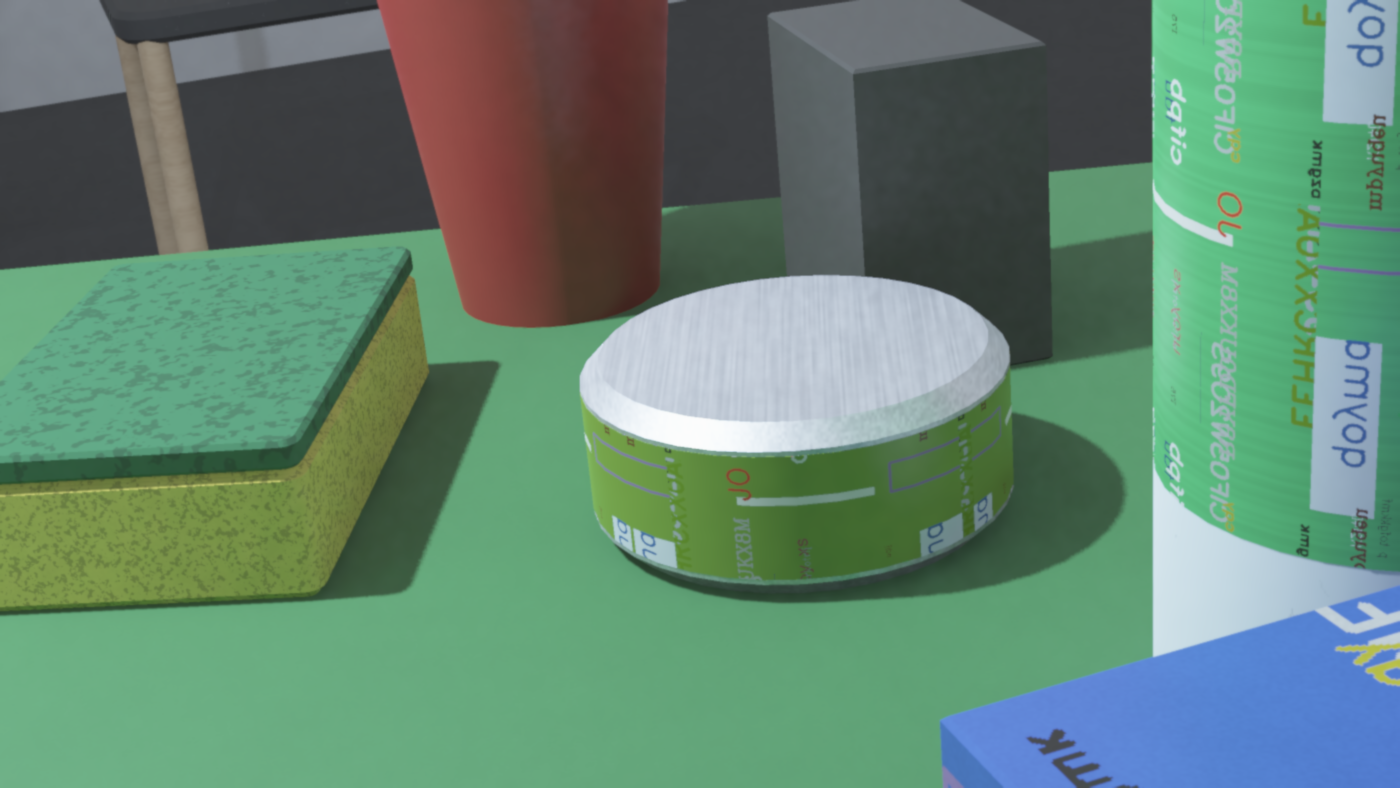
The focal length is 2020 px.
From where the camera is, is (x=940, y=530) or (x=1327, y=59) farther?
(x=940, y=530)

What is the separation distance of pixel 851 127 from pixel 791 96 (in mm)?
47

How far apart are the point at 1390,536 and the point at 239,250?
1.313 ft

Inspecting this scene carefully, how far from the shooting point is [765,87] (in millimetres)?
3215

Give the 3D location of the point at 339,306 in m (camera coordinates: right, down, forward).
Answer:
(-0.079, -0.019, 0.444)

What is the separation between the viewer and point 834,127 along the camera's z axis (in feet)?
1.481

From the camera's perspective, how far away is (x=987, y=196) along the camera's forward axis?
44.9 centimetres

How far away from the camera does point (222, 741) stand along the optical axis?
345 millimetres

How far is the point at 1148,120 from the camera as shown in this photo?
2.854m

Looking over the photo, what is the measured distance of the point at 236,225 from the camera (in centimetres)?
277.3

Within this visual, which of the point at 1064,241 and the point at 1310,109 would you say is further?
the point at 1064,241

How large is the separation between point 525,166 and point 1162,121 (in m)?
0.231

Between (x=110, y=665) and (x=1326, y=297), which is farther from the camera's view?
(x=110, y=665)

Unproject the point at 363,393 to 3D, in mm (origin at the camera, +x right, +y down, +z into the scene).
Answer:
(-71, 0, 428)

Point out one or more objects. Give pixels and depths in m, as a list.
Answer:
- box (918, 155): 0.442 m

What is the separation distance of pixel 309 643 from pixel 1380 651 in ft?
0.665

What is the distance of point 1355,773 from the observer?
222 millimetres

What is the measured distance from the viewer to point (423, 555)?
1.325 ft
